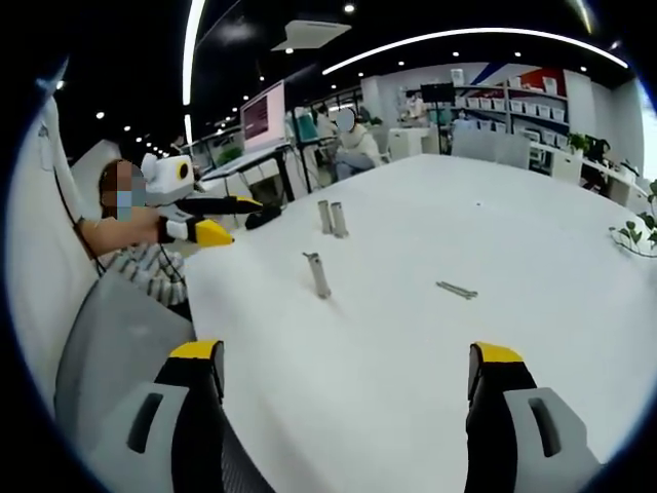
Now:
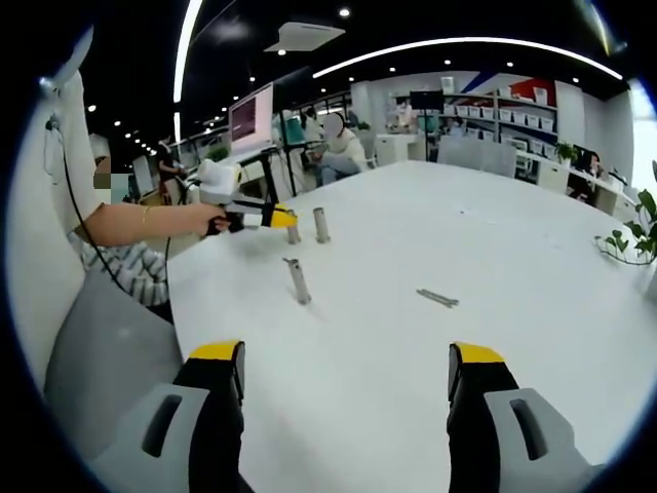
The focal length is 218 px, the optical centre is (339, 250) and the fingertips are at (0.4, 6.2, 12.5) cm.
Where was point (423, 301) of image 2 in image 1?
[441, 294]
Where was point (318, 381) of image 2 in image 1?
[339, 375]
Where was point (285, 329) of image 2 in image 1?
[306, 323]
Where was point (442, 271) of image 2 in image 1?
[460, 263]
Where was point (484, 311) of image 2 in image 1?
[501, 304]
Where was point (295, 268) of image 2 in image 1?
[315, 262]
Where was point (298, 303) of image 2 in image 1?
[318, 297]
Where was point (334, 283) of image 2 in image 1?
[353, 277]
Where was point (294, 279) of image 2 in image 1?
[314, 274]
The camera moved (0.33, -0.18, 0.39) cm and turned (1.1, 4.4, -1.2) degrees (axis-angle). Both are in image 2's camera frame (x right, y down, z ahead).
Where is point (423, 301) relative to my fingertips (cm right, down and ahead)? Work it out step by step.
In image 1: (441, 294)
Lens distortion: small
With the camera's turn undone = (441, 294) rotated by (-1.1, -4.4, 1.2) degrees = (421, 299)
Disparity in x = 421 - 423 = -2 px, too small to triangulate
Depth ≈ 25.0 cm
Right of the camera ≈ 10.3 cm
Down from the camera ≈ 6.3 cm
From the fingertips = (right, down, depth) - fingertips = (10.3, 6.3, 25.0) - (0.4, 6.2, 12.5) = (9.9, 0.1, 12.5) cm
If I closed now, would that point be between the fingertips? no
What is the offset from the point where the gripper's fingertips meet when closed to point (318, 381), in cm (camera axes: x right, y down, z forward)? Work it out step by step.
In image 1: (339, 375)
Lens distortion: too large to triangulate
Depth ≈ 18.0 cm
Right of the camera ≈ -2.0 cm
Down from the camera ≈ 12.5 cm
From the fingertips = (right, down, depth) - fingertips = (-2.0, 12.5, 18.0) - (0.4, 6.2, 12.5) = (-2.4, 6.3, 5.5) cm
If I closed now, would that point be between the fingertips? no
